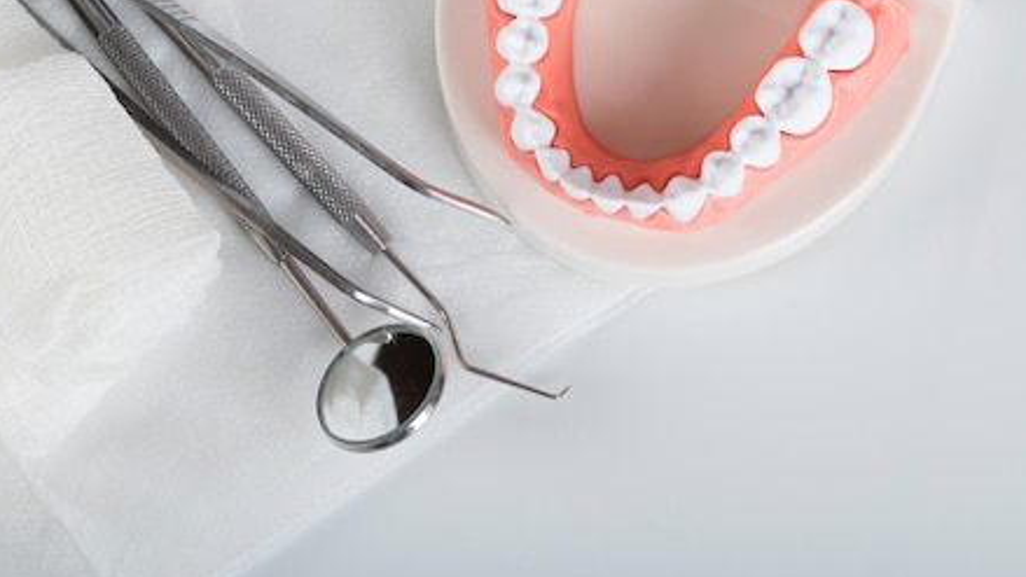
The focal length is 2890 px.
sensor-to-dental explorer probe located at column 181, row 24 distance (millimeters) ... 488
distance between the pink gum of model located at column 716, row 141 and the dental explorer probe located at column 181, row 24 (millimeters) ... 92
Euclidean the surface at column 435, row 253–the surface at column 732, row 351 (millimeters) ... 53
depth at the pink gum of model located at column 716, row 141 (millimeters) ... 468
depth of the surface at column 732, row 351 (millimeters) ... 490
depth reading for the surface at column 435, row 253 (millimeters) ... 490
